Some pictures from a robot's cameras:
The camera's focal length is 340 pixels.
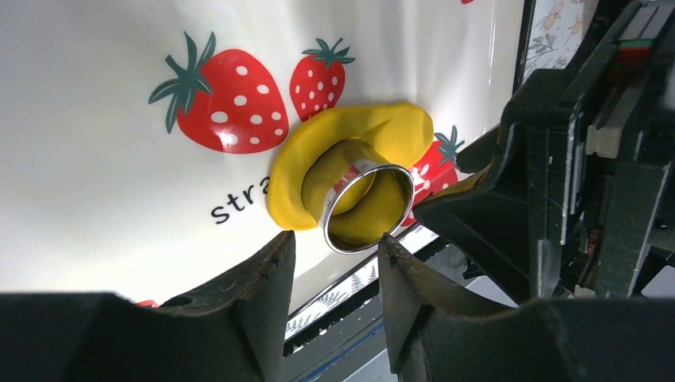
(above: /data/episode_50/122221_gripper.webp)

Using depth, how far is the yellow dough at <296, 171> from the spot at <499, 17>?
16.6 centimeters.
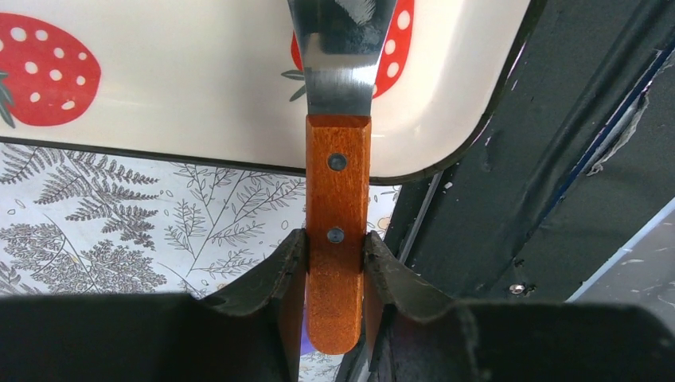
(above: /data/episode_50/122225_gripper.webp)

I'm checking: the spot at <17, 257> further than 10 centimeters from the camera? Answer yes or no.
Yes.
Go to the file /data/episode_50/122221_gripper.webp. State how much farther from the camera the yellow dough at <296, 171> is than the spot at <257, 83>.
3.4 centimeters.
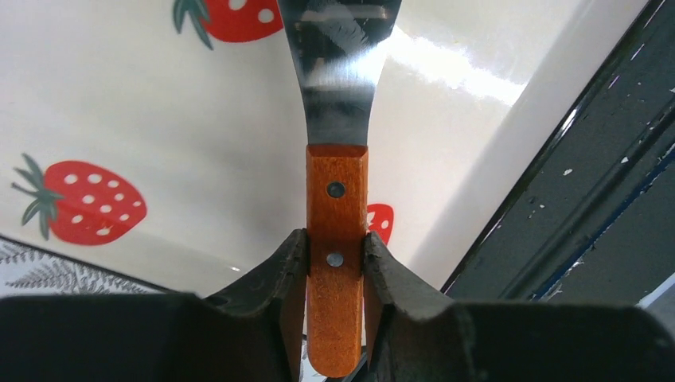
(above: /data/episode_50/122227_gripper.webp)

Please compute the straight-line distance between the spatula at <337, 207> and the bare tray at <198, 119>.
8.3 centimeters.
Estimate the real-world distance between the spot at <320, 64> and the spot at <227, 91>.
6.3 centimeters.
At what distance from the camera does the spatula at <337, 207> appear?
12.7 centimeters.
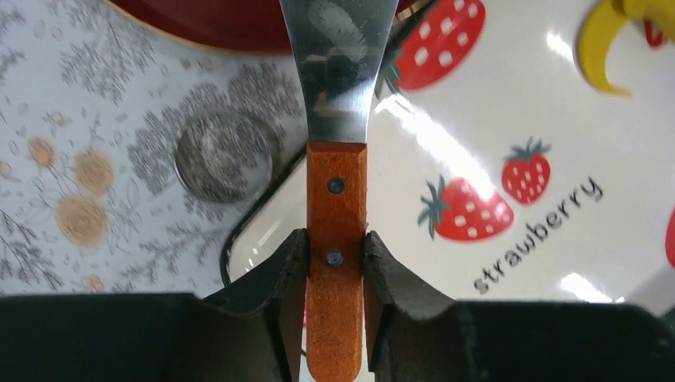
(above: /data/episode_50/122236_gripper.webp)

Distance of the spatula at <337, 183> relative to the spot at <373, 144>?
10.7 centimeters.
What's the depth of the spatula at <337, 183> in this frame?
12.7 centimeters.
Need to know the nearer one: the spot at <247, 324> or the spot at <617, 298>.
The spot at <247, 324>.
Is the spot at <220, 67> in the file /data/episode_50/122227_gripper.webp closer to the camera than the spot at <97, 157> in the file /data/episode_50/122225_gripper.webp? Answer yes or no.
Yes.
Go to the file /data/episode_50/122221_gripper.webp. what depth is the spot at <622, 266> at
11.1 centimeters.
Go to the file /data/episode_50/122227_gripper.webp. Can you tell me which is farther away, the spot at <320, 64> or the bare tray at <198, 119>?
The bare tray at <198, 119>.
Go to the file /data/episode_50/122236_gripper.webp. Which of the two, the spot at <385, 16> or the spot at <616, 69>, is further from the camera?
The spot at <616, 69>.
